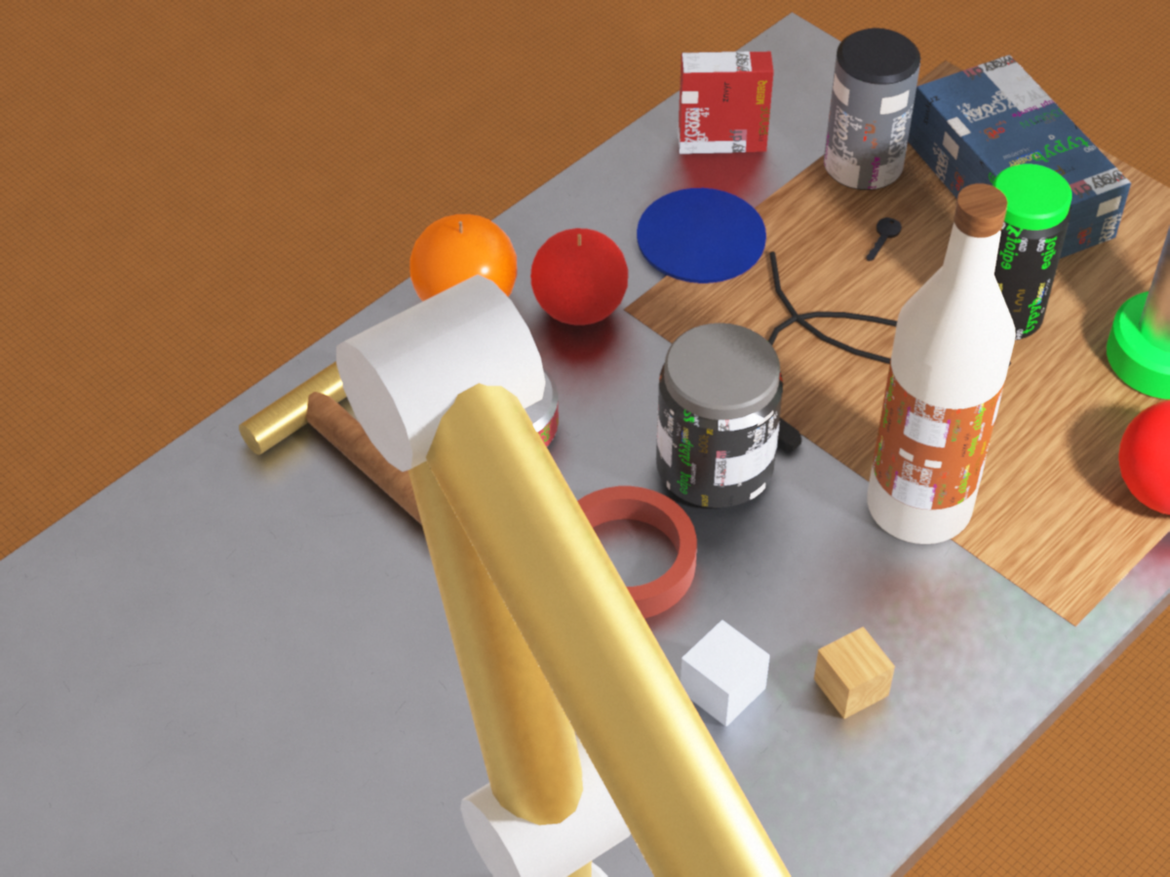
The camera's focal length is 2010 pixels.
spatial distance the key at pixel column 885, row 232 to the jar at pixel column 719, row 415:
1ft
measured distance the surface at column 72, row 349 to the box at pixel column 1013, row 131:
5ft
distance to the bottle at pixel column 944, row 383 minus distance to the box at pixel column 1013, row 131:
-1ft
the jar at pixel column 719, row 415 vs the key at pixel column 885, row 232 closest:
The jar
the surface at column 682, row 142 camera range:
5ft
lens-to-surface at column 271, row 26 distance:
10ft
